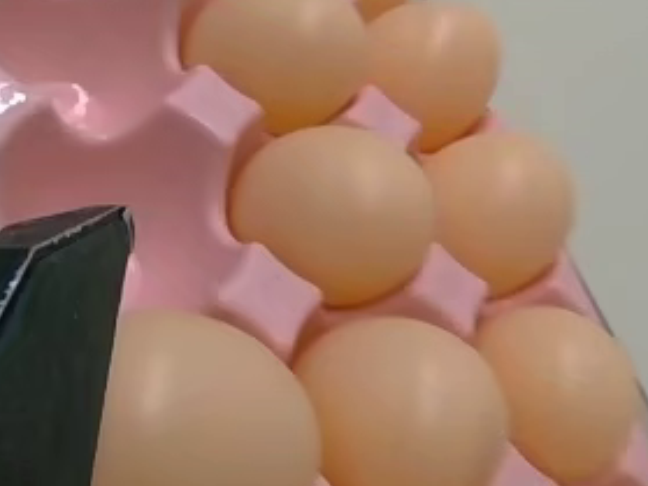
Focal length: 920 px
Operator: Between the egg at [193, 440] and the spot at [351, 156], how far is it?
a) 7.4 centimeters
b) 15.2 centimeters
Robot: a
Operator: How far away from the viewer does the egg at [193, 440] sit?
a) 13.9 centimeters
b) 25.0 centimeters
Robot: a
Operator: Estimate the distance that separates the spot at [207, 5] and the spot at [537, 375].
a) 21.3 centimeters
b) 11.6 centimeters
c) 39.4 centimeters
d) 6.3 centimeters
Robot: b
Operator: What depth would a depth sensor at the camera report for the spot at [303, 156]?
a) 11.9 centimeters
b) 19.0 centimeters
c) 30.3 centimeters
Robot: b
